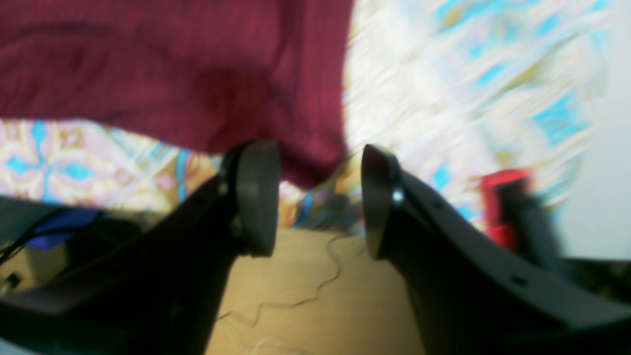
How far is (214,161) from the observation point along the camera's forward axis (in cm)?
16.7

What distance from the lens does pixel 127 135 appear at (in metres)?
0.16

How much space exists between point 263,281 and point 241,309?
17.4 cm

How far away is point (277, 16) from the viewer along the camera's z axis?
14.2 cm

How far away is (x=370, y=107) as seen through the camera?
15.8 cm

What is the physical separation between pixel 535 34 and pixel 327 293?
1101 mm

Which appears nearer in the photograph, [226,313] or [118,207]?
[118,207]

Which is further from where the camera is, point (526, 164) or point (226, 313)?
point (226, 313)

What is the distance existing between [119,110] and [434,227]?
0.567 ft

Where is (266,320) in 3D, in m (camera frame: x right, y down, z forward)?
(-0.204, 0.599, 1.139)

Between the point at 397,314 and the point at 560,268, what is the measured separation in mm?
1154

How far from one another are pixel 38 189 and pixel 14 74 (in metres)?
0.07

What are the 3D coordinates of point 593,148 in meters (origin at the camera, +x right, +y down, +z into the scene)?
(0.173, -0.019, 0.166)

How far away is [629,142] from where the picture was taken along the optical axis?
16.5cm

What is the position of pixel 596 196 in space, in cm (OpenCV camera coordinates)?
(18.5, 1.2, 17.5)

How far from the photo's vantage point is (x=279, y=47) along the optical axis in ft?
0.48

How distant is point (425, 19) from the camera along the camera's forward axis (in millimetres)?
145

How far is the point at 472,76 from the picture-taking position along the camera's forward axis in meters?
0.15

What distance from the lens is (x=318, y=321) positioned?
114.4 centimetres

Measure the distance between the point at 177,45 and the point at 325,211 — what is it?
0.13 metres
